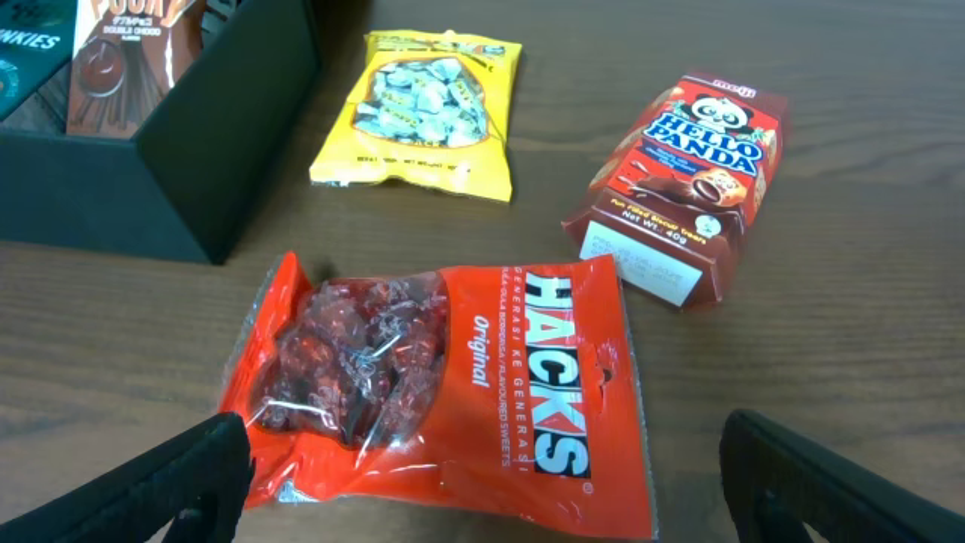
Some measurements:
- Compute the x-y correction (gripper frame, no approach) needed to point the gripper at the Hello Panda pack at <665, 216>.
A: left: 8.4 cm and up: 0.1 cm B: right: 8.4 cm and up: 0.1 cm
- B: right: 8.4 cm and up: 0.1 cm
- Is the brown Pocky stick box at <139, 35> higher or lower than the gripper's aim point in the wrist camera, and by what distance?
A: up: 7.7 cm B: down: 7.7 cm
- A: up: 7.7 cm
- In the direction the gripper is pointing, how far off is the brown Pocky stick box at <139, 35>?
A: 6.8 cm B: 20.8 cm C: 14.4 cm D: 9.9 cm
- B: 20.8 cm
